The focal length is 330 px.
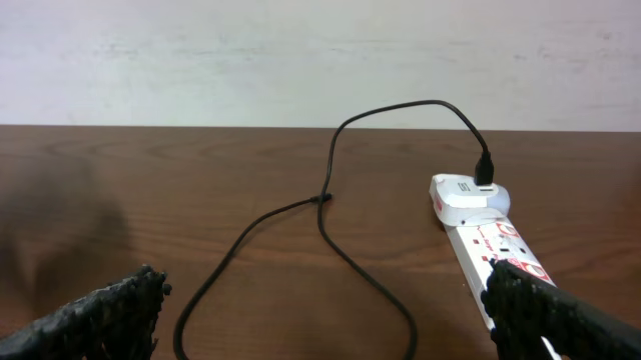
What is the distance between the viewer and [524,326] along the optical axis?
0.254 ft

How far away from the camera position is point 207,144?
1.853ft

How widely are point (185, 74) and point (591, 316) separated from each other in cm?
62.6

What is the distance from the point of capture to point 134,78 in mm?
589

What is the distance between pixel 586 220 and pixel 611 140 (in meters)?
0.262

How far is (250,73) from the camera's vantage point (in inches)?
22.25

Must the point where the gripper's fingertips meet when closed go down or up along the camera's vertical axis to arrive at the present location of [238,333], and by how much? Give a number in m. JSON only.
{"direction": "down", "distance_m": 0.091}

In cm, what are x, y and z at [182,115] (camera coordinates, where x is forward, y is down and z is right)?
(61.8, -12.0, -25.7)

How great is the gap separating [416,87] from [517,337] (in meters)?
0.521

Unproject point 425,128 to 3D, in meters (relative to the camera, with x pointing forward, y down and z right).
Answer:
(0.586, -0.090, 0.194)

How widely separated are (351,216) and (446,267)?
118 millimetres

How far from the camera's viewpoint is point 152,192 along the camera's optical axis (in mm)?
443

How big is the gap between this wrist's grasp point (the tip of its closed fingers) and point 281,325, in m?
0.194

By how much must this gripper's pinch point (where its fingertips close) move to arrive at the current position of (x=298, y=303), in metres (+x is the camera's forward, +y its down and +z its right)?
(0.189, 0.075, -0.016)

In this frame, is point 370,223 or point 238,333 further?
point 370,223

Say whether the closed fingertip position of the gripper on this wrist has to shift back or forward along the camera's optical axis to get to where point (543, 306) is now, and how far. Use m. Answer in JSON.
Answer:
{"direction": "back", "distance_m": 0.025}

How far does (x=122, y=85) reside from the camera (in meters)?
0.598

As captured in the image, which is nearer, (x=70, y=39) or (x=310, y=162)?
(x=310, y=162)

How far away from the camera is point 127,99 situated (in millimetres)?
611

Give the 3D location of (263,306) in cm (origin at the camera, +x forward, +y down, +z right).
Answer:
(28.3, 11.2, -4.7)

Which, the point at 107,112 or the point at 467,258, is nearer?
the point at 467,258

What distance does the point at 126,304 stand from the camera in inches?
3.00

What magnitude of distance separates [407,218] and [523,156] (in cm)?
24.8

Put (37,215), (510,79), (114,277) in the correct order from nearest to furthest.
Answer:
(114,277), (37,215), (510,79)

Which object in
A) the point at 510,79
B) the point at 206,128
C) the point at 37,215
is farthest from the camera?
the point at 206,128

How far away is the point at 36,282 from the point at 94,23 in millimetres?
443

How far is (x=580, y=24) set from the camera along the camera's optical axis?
482mm
